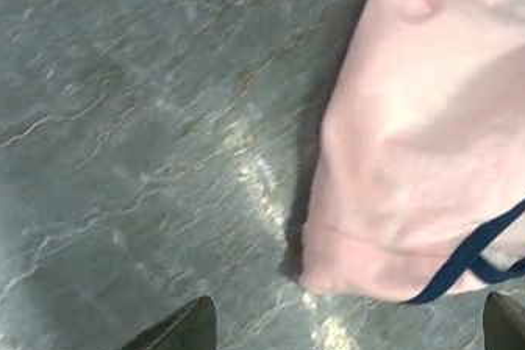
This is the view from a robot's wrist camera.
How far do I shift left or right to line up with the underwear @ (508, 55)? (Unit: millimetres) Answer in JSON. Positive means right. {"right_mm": 59}
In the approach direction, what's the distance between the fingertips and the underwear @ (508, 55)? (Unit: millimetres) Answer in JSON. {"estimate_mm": 117}
